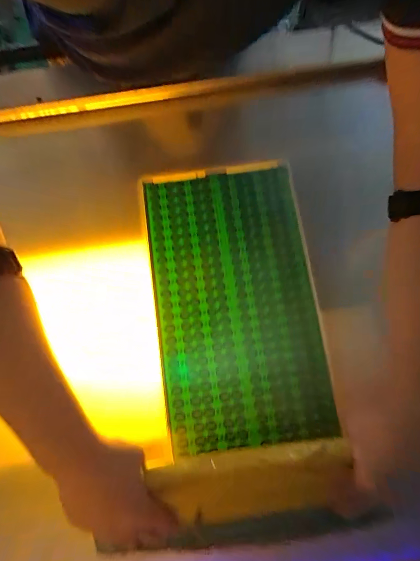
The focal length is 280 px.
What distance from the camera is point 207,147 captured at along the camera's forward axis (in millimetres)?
666

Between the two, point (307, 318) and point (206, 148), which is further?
point (206, 148)

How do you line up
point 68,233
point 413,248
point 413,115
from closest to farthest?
point 413,115 < point 413,248 < point 68,233

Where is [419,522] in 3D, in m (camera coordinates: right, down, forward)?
(0.291, 0.336, 0.386)

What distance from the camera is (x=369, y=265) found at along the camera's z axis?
0.533 m

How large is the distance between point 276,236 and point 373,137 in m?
0.313

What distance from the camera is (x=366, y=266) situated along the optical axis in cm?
53.8

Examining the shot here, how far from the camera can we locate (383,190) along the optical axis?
52.4 cm

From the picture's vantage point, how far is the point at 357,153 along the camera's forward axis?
1.852ft

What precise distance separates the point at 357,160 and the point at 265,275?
34.6cm

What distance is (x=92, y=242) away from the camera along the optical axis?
24.57 inches

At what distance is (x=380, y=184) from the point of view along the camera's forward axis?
1.738ft

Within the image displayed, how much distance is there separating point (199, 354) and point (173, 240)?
17.8cm

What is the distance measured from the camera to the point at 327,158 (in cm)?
60.8

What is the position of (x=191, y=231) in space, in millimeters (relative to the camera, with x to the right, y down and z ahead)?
(-29, -78, 439)

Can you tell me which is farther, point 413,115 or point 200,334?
point 200,334

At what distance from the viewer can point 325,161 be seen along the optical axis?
61.0cm

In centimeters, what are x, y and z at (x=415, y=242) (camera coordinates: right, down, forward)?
(18.9, -3.5, 25.6)

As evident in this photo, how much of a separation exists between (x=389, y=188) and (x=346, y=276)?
179 millimetres

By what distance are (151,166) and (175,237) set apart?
322mm

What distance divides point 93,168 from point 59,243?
7.22 inches

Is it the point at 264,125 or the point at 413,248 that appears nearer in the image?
the point at 413,248

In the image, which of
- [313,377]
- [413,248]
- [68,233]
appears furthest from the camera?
[68,233]
